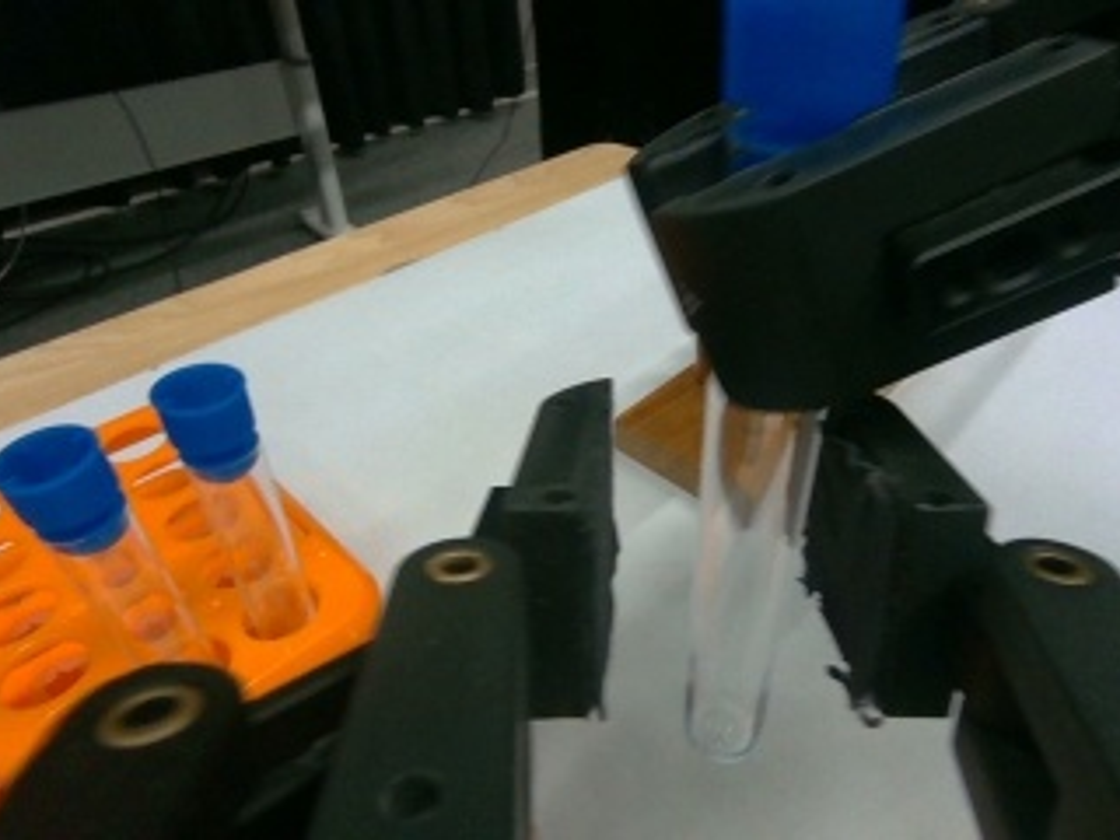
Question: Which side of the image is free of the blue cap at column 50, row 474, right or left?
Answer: right

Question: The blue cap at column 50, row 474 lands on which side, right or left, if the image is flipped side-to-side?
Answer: right

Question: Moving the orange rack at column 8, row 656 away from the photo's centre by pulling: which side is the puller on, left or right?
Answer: left

